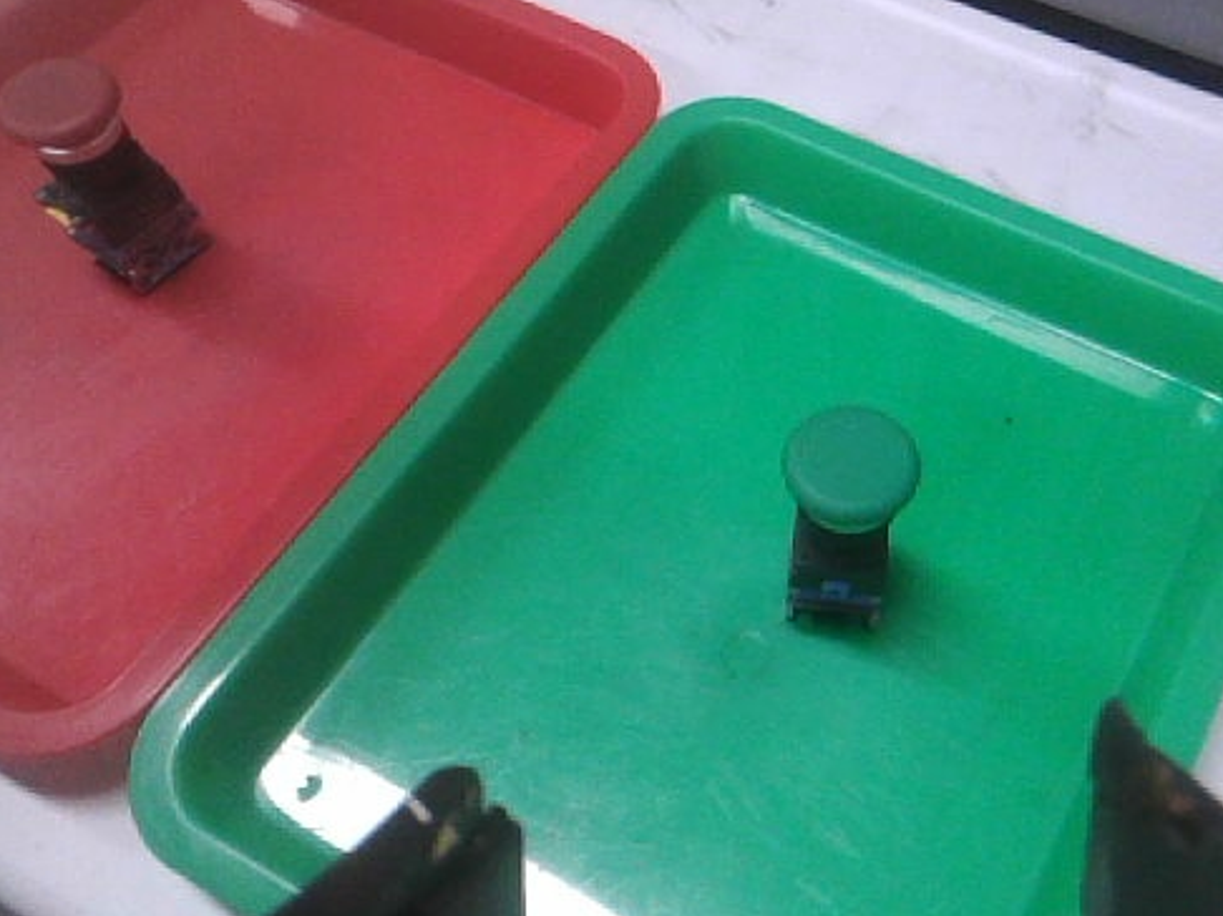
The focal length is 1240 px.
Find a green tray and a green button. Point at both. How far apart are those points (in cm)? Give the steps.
Green tray: pixel (806, 829), depth ~ 36.0 cm
Green button: pixel (849, 456), depth ~ 33.7 cm
Difference in the image plane ~ 10.8 cm
Depth difference = 36.0 - 33.7 = 2.3 cm
Total distance = sqrt(difference in the image plane**2 + depth difference**2) = sqrt(10.8**2 + 2.3**2) = 11.0 cm
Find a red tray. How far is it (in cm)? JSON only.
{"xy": [386, 129], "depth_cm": 49.4}
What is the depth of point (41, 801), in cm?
35.6
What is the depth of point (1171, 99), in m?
0.523
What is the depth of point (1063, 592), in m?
0.401
